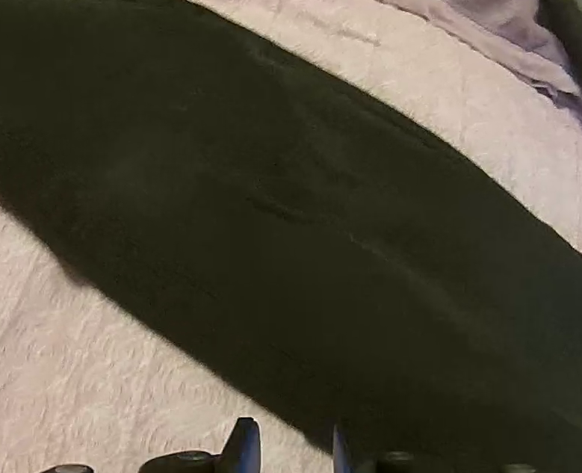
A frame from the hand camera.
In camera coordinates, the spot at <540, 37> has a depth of 440 mm.
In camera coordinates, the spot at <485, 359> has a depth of 270 mm.
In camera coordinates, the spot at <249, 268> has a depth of 250 mm.
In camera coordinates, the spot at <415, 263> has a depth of 288 mm.
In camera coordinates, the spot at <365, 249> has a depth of 280 mm.
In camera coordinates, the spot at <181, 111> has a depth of 277 mm.
